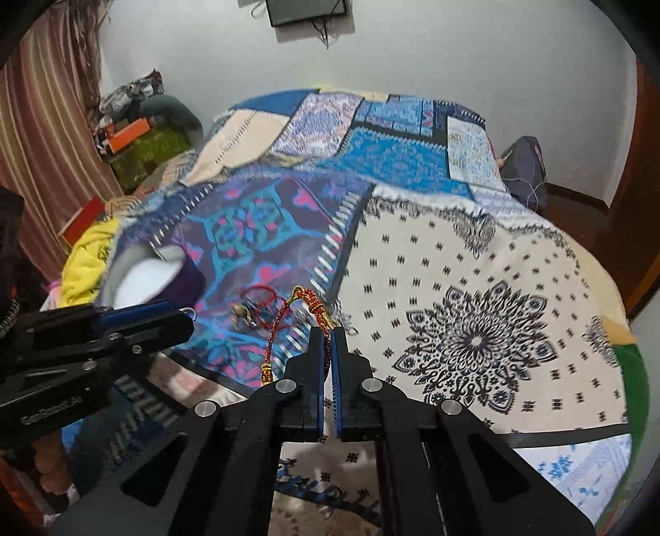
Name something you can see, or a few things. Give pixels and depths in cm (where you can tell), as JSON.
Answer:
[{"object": "bedspread", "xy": [474, 289], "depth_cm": 17.0}, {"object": "yellow cloth", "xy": [89, 260]}, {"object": "red-and-gold braided bracelet", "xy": [314, 304]}]

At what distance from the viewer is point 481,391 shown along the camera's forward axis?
0.104m

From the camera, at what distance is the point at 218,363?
16.6 centimetres

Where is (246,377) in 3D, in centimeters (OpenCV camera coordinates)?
(-5.1, 7.0, 15.6)

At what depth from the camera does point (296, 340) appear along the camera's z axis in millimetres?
177

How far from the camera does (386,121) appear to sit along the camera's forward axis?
527 mm

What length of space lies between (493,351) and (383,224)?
0.451 ft

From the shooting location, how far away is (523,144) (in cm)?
91.8

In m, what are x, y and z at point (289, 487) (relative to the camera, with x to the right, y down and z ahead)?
(-0.018, 0.123, 0.107)

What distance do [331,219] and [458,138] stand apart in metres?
0.490

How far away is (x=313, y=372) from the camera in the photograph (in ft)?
0.289

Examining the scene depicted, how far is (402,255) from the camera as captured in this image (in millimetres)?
201

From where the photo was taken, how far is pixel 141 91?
101.0cm

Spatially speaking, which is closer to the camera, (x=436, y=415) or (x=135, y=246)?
(x=436, y=415)

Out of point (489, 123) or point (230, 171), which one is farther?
point (489, 123)

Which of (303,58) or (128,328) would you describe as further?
(303,58)

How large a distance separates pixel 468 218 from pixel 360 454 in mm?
222

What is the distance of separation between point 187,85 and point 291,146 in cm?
144.4
